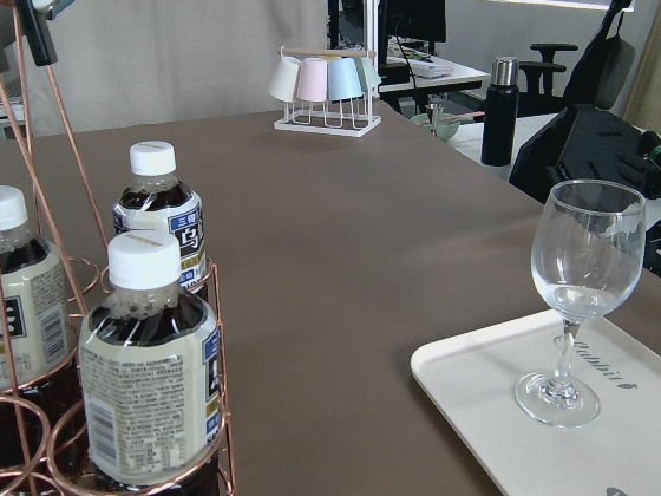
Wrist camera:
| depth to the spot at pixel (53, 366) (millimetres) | 340 |
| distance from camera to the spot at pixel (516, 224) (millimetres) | 803 |
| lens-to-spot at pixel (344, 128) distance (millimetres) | 1280 |
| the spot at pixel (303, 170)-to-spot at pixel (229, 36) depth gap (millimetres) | 876 |
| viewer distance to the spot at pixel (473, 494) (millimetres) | 412 |
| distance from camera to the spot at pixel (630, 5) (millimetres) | 2505 |
